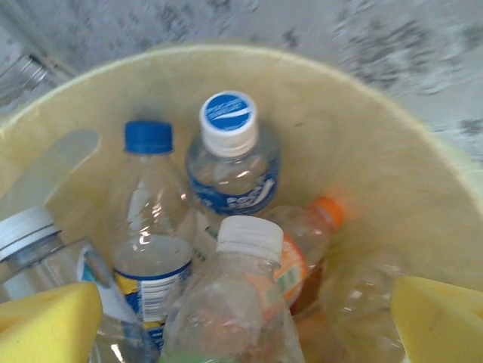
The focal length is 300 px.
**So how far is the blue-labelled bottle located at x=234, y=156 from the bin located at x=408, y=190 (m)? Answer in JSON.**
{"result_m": 0.095}

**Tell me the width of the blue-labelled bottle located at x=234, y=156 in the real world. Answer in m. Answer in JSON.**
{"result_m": 0.061}

